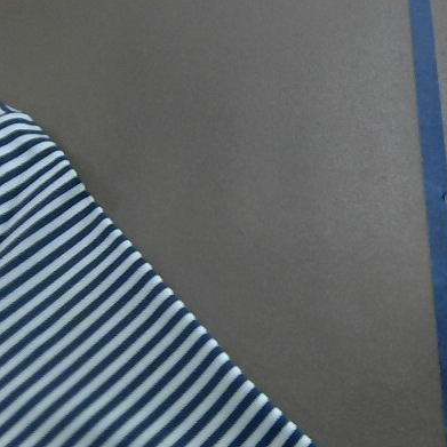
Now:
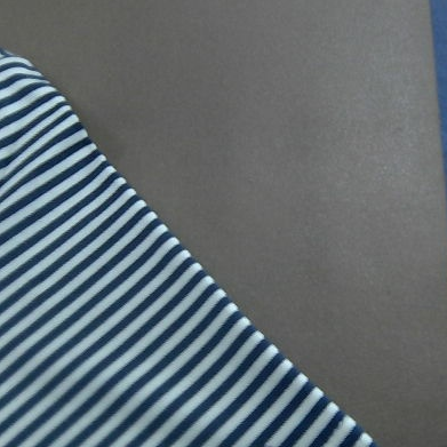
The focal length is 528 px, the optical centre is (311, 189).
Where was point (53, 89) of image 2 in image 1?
[52, 144]
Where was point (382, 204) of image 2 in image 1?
[367, 251]
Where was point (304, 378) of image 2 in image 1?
[293, 426]
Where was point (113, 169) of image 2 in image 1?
[110, 221]
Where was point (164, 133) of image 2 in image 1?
[158, 184]
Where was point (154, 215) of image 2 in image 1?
[150, 266]
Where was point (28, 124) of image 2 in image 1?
[28, 178]
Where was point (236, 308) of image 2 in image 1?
[227, 357]
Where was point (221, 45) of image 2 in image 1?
[213, 96]
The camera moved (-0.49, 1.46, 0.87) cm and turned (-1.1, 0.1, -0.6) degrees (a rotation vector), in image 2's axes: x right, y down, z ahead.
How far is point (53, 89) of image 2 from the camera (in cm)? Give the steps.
Same point in image 1: (52, 144)
Lens distortion: small
Without the rotation = (52, 144) rotated by (1.1, -0.1, 0.6) degrees = (51, 131)
Disparity in y = 131 - 89 = 42 px
Pixels from centre = 131 - 189 = -58 px
Depth = (focal length * move down - pixels from centre * move ahead) / disparity = (528 * 1.46 - (-58) * 0.87) / 42 = (770.88 - (-50.46)) / 42 = 821.34 / 42 = 19.6 cm
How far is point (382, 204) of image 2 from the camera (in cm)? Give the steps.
Same point in image 1: (367, 251)
Lens distortion: small
Without the rotation = (367, 251) rotated by (1.1, -0.1, 0.6) degrees = (365, 241)
Disparity in y = 241 - 204 = 37 px
Pixels from centre = 241 - 189 = 52 px
Depth = (focal length * move down - pixels from centre * move ahead) / disparity = (528 * 1.46 - 52 * 0.87) / 37 = (770.88 - 45.24) / 37 = 725.64 / 37 = 19.6 cm
